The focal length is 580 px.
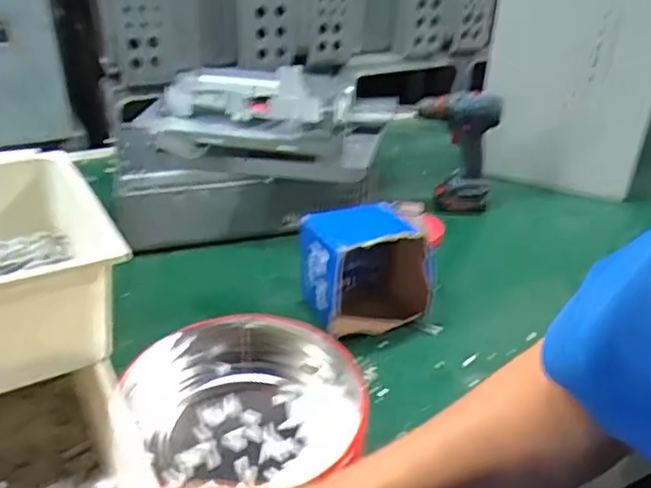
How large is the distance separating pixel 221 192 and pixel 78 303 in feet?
1.368

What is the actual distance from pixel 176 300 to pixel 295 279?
0.571 ft

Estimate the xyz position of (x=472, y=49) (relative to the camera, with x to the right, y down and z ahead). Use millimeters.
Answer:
(401, -532, 1594)

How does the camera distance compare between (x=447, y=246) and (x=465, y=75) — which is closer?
(x=447, y=246)

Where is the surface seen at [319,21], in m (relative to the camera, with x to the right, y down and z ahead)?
(-0.013, -0.452, 1.189)

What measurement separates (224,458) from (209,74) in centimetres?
72.5

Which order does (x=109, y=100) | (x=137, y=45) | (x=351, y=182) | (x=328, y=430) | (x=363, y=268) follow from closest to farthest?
(x=328, y=430)
(x=363, y=268)
(x=351, y=182)
(x=137, y=45)
(x=109, y=100)

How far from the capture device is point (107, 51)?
3.732 ft

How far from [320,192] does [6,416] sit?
50.5 cm

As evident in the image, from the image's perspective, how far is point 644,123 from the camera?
1.928 m

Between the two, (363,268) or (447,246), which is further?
(447,246)

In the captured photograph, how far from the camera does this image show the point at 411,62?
149.0cm

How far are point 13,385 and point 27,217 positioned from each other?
237mm

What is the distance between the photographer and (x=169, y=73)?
3.874 ft

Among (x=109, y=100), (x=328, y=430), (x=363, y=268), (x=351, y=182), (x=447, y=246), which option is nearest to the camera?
(x=328, y=430)

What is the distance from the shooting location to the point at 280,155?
84.1cm

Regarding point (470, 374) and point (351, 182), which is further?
point (351, 182)

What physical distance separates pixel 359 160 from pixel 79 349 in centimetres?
68.8

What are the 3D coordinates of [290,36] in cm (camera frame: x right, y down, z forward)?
(-7.4, -43.7, 123.0)

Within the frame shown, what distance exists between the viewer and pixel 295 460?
56.5 cm

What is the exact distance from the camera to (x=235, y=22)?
127.1 cm

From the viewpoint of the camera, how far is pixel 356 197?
3.037 feet

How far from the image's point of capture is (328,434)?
594 millimetres
